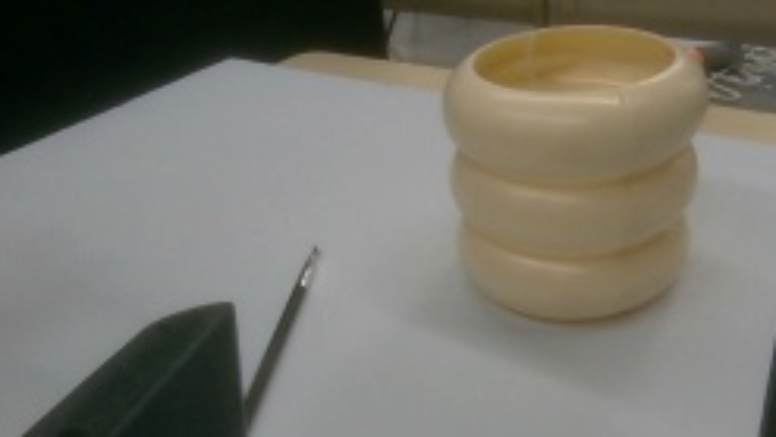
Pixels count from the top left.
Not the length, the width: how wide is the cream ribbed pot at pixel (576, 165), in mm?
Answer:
97 mm wide.
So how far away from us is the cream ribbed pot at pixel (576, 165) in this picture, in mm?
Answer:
The depth is 243 mm.
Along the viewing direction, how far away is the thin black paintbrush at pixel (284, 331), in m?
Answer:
Roughly 0.308 m from the viewpoint.
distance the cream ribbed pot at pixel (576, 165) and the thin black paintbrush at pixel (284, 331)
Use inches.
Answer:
Looks like 5.9 in.
